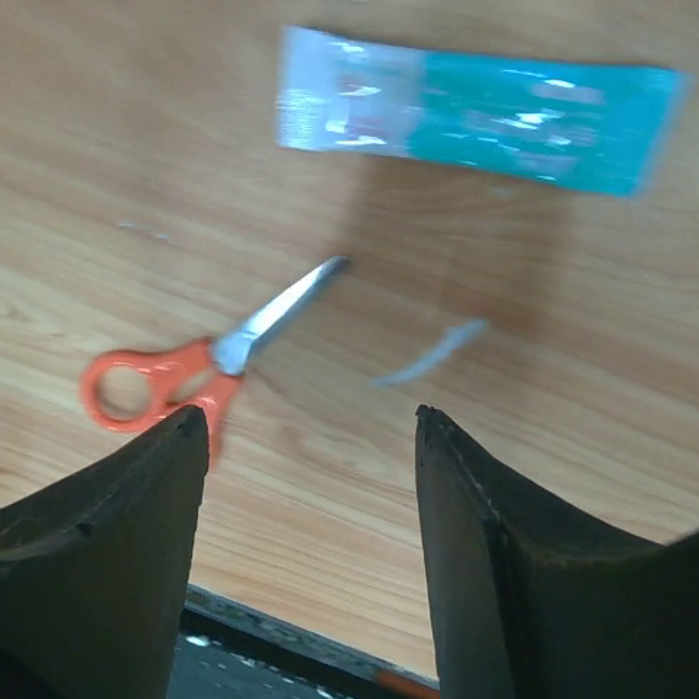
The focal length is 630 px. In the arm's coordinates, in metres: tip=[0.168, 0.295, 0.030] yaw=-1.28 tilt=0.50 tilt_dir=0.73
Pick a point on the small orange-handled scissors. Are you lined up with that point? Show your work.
Small orange-handled scissors: pixel (169, 367)
Going straight down, the gripper lands at: (322, 387)
Offset right in the picture ≈ -0.043 m
Offset up in the picture ≈ 0.002 m
Picture right, in the arm's axes = (cos(yaw), sin(yaw)) = (cos(-1.28), sin(-1.28)) = (0.287, -0.958)
Picture up, in the arm's axes = (-sin(yaw), cos(yaw)) = (0.958, 0.287)
Move = offset right * picture right + offset up * picture up = -0.043 * (0.287, -0.958) + 0.002 * (0.958, 0.287) = (-0.010, 0.042) m
Goal = tip + move = (0.168, 0.295) + (-0.010, 0.042) = (0.158, 0.337) m
Distance to move = sqrt((-0.010)^2 + 0.042^2) = 0.043 m
Lined up (within 0.02 m)? 0.043 >= 0.02, so no
